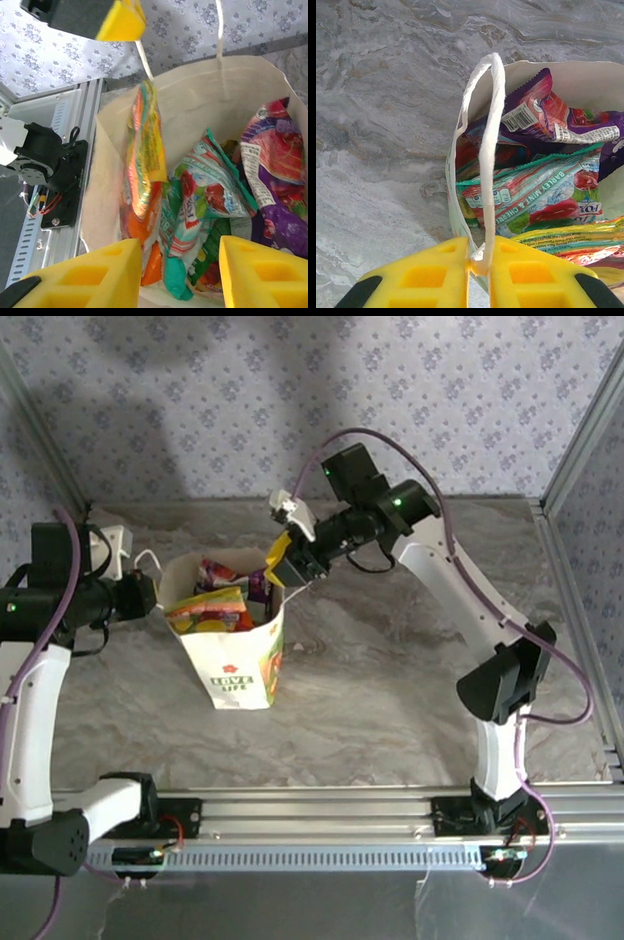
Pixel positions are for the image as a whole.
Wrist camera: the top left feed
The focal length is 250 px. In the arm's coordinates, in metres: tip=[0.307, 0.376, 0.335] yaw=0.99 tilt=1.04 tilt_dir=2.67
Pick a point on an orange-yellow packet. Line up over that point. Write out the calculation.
Orange-yellow packet: pixel (144, 154)
Going straight down, the gripper lands at: (224, 301)
Offset right in the image ≈ -0.028 m
Offset up in the image ≈ 0.066 m
Image right, in the arm's axes = (cos(yaw), sin(yaw)) = (cos(0.99), sin(0.99)) = (0.549, 0.836)
Image up, in the arm's axes = (-sin(yaw), cos(yaw)) = (-0.836, 0.549)
Move = offset right × image right + offset up × image up = -0.028 × (0.549, 0.836) + 0.066 × (-0.836, 0.549) = (-0.071, 0.013) m
Target = tip + move = (0.307, 0.376) + (-0.071, 0.013) = (0.236, 0.389) m
Length of the move = √((-0.071)² + 0.013²) = 0.072 m
Lined up before moving (within 0.02 m)? 0.072 ≥ 0.02, so no
